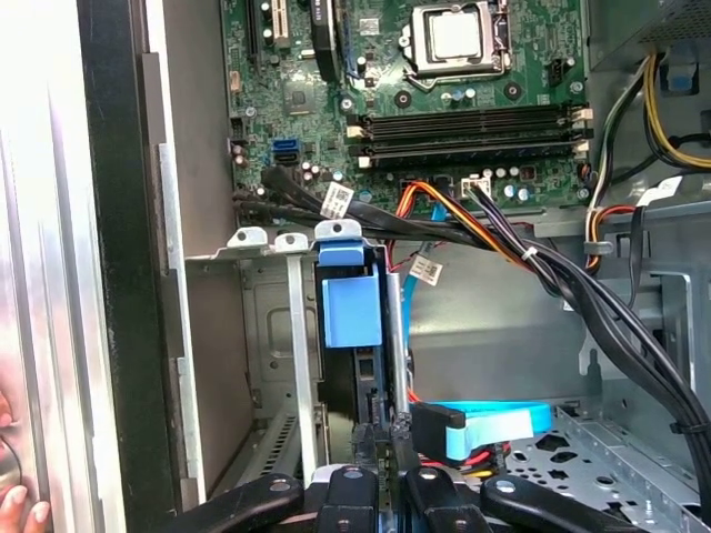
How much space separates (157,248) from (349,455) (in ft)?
0.347

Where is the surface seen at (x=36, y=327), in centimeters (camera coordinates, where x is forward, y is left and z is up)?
(32.8, 24.2, -4.2)

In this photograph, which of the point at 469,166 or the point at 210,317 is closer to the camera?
the point at 210,317

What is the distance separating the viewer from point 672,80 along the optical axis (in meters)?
0.307

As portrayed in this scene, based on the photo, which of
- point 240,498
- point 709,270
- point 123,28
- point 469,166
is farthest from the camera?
point 469,166

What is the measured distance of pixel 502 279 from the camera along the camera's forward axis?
1.058 ft

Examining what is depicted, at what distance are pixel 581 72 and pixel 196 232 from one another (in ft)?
0.903

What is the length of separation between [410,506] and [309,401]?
0.073 metres

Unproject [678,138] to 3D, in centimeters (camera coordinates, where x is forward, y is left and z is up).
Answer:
(30.7, -22.8, 9.4)

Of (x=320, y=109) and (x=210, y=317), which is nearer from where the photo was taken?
(x=210, y=317)

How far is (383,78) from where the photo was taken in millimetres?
301

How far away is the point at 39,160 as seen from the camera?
32.5 cm

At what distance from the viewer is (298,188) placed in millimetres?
247

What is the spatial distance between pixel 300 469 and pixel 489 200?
0.186 m

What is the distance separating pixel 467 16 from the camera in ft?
0.968

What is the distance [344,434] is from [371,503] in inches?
2.99

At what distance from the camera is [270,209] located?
25.9 cm

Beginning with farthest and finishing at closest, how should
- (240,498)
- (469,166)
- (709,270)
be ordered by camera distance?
1. (469,166)
2. (709,270)
3. (240,498)

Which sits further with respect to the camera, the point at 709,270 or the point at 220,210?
the point at 220,210

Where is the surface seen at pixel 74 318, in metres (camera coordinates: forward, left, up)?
(0.328, 0.212, -0.035)

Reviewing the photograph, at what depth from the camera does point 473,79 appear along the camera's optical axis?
299 mm

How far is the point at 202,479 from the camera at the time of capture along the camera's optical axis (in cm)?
16.0

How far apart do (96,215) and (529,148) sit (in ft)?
0.811
